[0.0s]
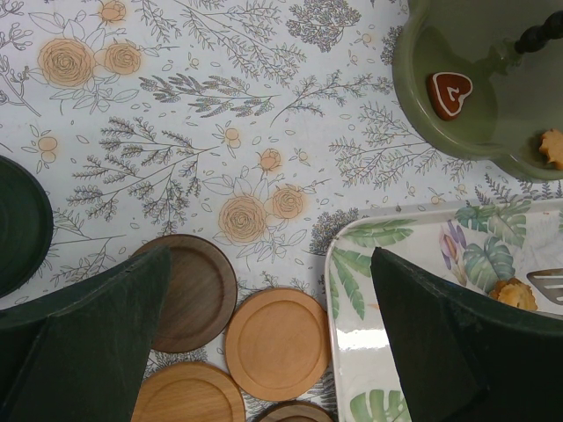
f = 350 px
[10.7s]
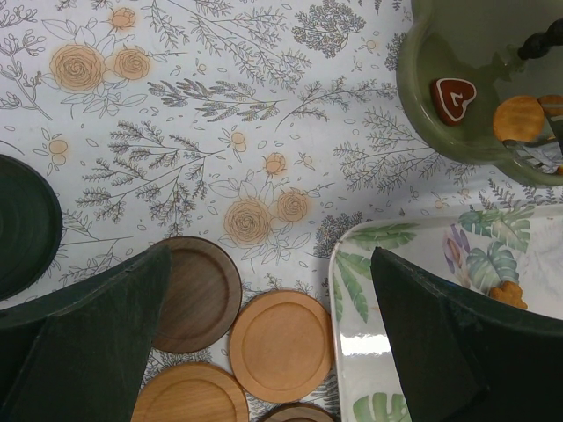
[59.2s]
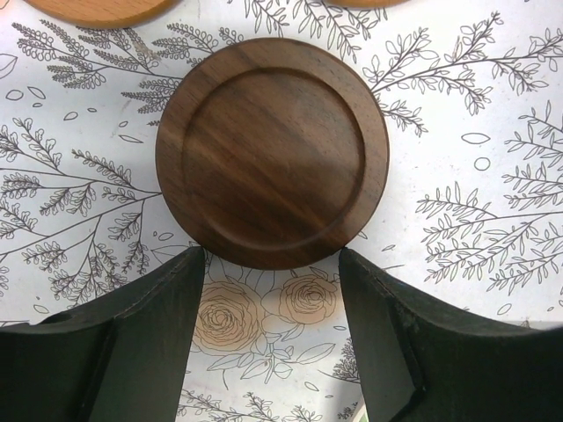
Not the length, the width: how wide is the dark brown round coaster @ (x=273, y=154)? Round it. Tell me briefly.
Something like 9 cm.

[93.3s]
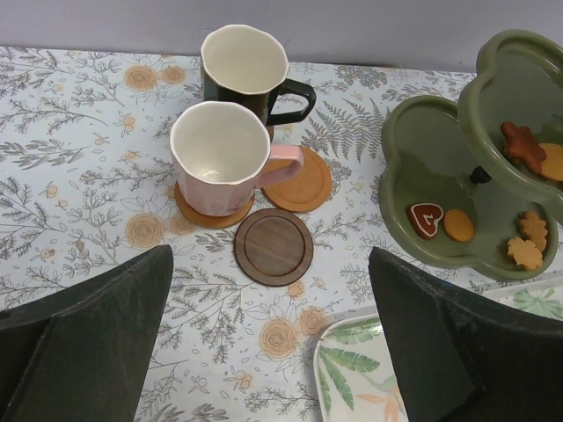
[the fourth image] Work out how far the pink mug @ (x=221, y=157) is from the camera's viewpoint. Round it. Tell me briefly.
About 37 cm from the camera.

